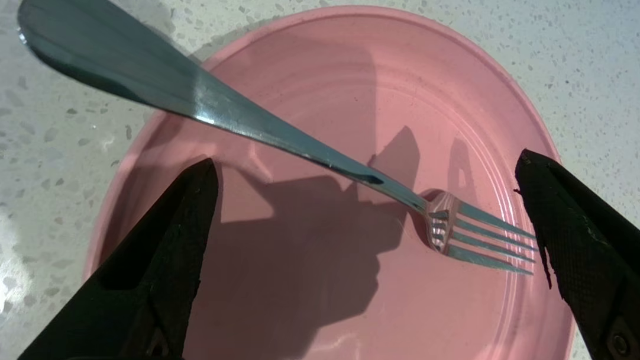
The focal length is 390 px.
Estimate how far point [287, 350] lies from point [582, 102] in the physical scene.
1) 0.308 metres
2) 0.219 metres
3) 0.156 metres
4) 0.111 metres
2) 0.219 metres
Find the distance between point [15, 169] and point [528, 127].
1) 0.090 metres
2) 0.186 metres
2) 0.186 metres
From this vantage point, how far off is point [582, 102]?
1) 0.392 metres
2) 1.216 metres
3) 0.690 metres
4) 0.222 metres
4) 0.222 metres
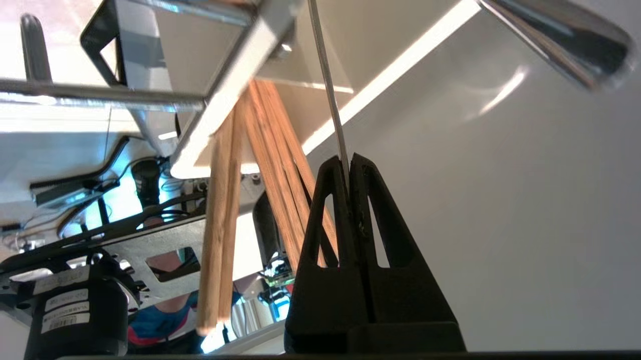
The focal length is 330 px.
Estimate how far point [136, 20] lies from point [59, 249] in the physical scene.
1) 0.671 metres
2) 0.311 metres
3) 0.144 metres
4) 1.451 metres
2) 0.311 metres
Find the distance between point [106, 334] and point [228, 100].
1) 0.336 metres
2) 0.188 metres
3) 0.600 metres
1) 0.336 metres
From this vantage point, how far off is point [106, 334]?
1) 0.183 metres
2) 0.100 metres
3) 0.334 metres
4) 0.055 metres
3) 0.334 metres
